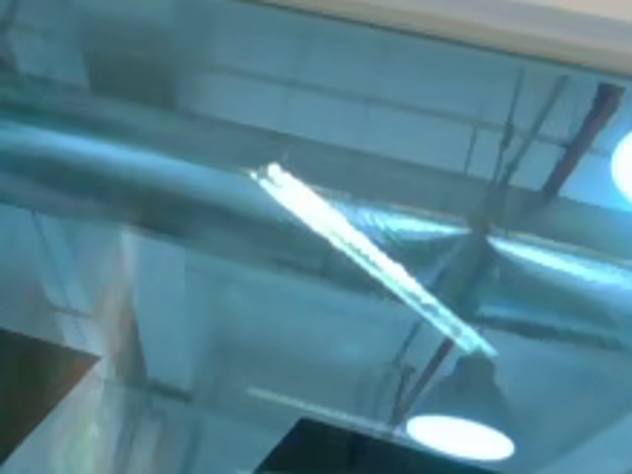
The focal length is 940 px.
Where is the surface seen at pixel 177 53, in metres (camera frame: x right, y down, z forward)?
(-0.163, -0.212, 1.108)

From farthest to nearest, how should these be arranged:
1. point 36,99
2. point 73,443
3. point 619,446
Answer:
1. point 36,99
2. point 619,446
3. point 73,443

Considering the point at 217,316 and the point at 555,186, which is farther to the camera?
the point at 555,186

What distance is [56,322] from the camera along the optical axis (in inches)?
36.96

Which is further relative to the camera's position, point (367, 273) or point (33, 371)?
point (367, 273)

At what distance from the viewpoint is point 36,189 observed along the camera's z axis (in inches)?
39.44

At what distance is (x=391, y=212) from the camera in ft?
3.431

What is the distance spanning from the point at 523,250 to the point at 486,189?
7.8 centimetres

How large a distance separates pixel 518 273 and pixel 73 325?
45.9 centimetres

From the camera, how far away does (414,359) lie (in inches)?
38.27

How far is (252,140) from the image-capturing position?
1.066m

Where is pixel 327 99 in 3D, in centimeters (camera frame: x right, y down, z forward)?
(0.6, -15.2, 110.4)

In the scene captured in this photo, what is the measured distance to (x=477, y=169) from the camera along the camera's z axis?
3.559ft

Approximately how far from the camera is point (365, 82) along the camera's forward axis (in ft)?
3.674

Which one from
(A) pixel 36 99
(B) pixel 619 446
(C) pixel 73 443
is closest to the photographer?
(C) pixel 73 443

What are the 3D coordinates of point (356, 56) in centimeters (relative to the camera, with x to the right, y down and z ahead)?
(3.8, -20.3, 113.5)

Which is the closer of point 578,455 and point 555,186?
point 578,455

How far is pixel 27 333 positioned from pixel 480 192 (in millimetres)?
503

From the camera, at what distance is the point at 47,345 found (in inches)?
36.47

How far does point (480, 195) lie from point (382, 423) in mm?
281

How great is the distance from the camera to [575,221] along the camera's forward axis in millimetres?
1071

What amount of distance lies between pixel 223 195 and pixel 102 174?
13.4cm

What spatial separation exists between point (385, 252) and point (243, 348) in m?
0.183
